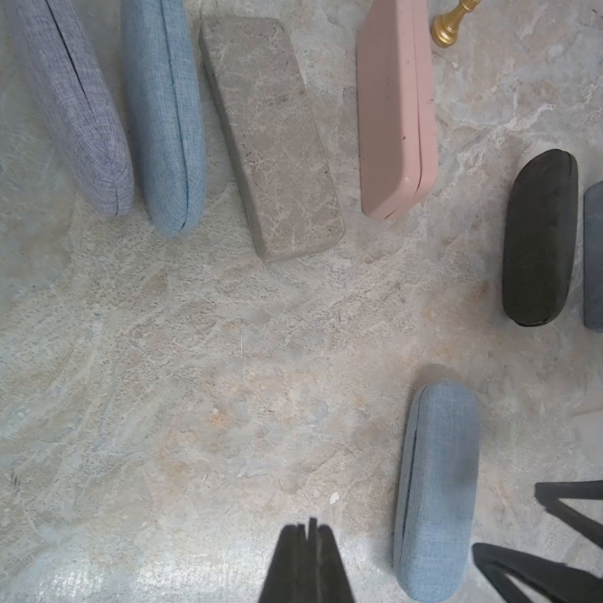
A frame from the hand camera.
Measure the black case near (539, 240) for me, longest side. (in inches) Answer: 6.3 inches end to end.
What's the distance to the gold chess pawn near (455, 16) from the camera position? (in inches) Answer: 14.0 inches.
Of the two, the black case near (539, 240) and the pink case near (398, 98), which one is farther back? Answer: the black case
